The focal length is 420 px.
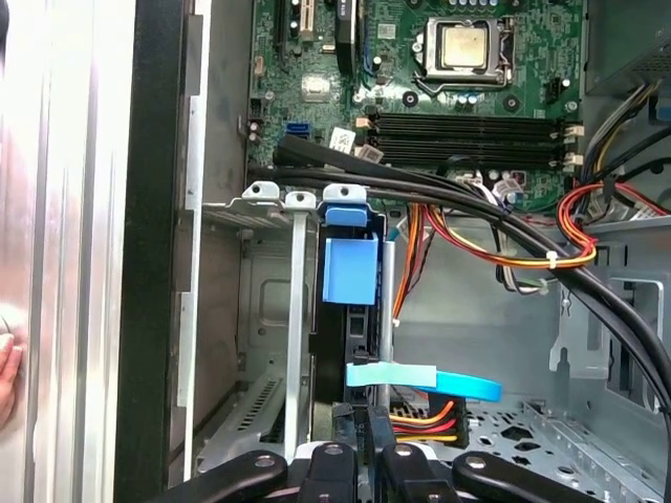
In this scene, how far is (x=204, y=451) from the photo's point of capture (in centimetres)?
18.8

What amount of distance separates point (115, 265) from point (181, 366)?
0.693 feet

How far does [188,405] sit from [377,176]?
0.15 metres

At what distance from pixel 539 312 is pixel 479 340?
5.1 cm

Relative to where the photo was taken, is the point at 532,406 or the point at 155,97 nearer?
the point at 155,97

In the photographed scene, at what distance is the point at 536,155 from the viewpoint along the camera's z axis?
0.979ft

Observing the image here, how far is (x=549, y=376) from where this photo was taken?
0.32 metres

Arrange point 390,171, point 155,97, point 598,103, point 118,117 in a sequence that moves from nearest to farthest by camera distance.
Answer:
point 155,97 → point 390,171 → point 598,103 → point 118,117

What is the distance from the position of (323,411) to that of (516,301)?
209 millimetres

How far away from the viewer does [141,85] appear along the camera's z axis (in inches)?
6.02

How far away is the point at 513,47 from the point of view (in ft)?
1.00

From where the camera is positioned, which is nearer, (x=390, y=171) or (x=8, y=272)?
(x=390, y=171)

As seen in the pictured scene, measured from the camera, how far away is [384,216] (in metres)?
0.18

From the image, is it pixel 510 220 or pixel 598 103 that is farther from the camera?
pixel 598 103

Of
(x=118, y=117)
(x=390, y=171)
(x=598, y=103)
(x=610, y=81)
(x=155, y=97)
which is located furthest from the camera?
(x=118, y=117)

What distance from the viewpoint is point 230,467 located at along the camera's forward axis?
0.329 ft

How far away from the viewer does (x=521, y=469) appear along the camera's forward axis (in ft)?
0.33

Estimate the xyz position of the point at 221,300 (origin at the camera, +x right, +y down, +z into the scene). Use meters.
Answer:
(-0.075, 0.028, 0.271)

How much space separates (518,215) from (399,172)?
4.64 inches

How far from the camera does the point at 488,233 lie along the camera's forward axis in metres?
0.32

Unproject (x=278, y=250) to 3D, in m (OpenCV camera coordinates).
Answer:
(-0.044, -0.005, 0.321)

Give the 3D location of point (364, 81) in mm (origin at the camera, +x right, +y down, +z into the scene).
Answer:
(21, -131, 308)

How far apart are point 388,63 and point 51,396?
371mm
